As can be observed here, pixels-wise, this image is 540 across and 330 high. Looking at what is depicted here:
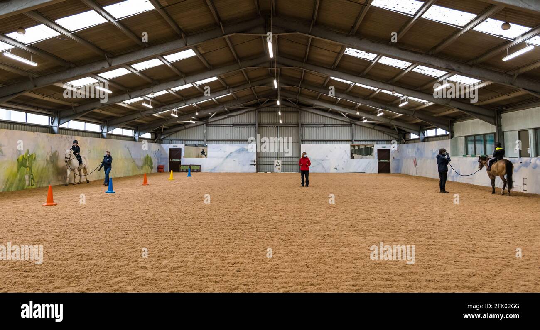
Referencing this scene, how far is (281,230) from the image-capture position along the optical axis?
544cm

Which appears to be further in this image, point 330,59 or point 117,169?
point 117,169

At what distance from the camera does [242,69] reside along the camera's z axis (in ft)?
56.8

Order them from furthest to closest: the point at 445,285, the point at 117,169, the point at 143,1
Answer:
1. the point at 117,169
2. the point at 143,1
3. the point at 445,285

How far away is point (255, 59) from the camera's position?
57.3ft

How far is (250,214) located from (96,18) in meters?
8.87

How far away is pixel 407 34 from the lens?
1075cm

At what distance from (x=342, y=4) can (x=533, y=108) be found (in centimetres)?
1196

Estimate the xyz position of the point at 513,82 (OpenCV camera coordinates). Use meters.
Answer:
(10.47, -3.54, 11.56)

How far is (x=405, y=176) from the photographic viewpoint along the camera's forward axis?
78.9 ft

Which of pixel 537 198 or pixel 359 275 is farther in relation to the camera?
pixel 537 198

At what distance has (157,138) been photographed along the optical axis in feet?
100

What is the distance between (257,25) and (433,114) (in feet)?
51.5

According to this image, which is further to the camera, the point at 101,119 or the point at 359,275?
the point at 101,119

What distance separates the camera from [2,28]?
28.4 ft

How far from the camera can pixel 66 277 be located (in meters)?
3.11

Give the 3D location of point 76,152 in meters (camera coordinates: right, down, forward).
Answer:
(-10.23, -0.64, 14.21)

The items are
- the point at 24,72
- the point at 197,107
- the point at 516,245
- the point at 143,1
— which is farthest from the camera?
the point at 197,107

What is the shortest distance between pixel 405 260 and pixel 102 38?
1283 centimetres

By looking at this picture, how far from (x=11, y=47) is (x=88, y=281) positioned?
11640 mm

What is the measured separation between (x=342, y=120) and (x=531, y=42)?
20481 mm

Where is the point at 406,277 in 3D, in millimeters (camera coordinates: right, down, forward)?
(1616, 1324, 3170)

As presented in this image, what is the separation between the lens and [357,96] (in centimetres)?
2184
